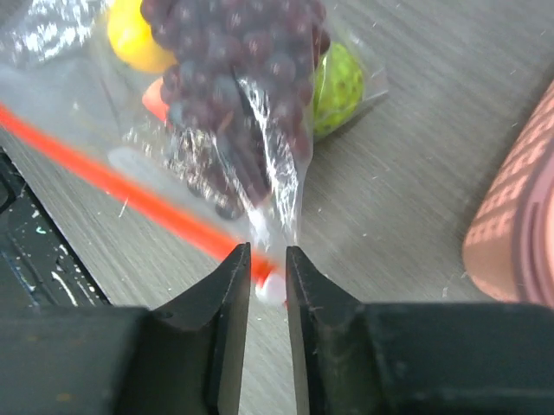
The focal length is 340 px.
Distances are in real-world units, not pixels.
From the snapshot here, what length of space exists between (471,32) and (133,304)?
0.40 meters

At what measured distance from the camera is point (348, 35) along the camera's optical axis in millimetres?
321

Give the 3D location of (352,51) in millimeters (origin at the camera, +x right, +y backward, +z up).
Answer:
(76, -318, 151)

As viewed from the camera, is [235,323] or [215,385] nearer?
[215,385]

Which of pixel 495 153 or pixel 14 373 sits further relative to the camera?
pixel 495 153

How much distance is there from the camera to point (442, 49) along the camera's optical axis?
0.982 feet

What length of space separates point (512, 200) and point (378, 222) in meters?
0.12

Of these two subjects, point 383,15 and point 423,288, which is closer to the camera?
point 423,288

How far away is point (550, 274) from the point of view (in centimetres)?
10.9

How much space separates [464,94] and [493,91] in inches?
0.90

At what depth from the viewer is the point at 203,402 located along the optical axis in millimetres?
67

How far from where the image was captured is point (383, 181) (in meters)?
0.29

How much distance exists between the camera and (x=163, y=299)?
328 mm

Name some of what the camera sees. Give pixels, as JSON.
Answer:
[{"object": "lime-green ball", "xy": [339, 78]}]

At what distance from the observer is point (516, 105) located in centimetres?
27.9

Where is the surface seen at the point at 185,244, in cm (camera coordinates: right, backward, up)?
(-8.4, -33.1, -3.2)

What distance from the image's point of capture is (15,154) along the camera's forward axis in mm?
397

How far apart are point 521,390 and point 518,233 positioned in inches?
4.38
